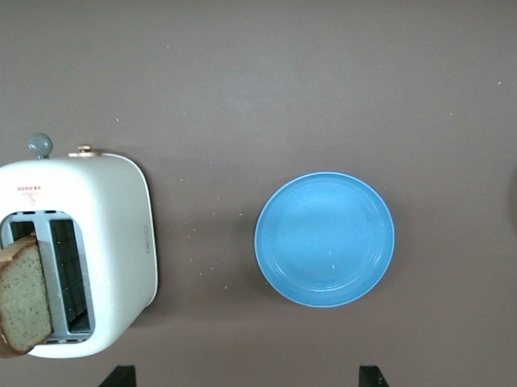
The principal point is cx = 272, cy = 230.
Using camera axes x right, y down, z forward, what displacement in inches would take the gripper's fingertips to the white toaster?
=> -6.7, -2.2, 9.3
